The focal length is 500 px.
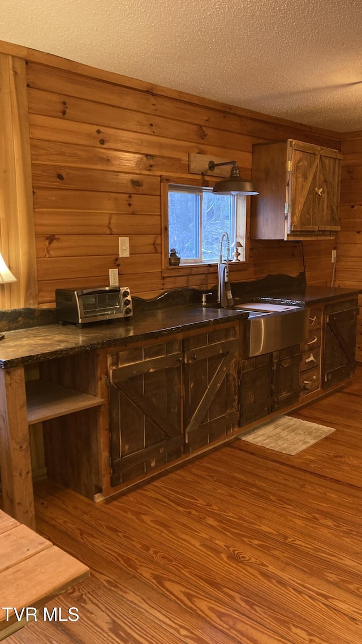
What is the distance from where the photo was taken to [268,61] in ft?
9.34

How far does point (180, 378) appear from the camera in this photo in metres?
2.83

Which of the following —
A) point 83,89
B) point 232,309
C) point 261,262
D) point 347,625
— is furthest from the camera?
point 261,262

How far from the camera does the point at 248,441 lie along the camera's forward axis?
336 centimetres

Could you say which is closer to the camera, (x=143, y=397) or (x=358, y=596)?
(x=358, y=596)

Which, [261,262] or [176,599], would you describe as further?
[261,262]

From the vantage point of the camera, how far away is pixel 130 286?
10.6 feet

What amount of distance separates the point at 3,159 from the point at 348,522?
96.4 inches

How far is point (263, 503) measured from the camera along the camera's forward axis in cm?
257

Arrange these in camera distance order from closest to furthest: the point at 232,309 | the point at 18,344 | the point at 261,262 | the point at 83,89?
the point at 18,344, the point at 83,89, the point at 232,309, the point at 261,262

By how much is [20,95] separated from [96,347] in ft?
4.43

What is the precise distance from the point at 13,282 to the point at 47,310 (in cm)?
25

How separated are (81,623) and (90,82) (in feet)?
8.78

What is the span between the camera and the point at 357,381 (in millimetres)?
4676

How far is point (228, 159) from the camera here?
3875mm

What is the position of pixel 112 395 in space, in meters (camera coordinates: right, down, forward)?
(-0.34, 0.36, 2.49)

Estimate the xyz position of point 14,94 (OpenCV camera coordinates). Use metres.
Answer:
(-0.83, -1.14, 2.54)

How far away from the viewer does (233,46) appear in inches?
103

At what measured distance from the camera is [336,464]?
3.00m

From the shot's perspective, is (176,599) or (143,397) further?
(143,397)

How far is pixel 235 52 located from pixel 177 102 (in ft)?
2.55

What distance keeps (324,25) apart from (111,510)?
2550 mm

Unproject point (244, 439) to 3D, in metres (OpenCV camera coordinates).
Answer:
(0.42, 0.79, 3.39)
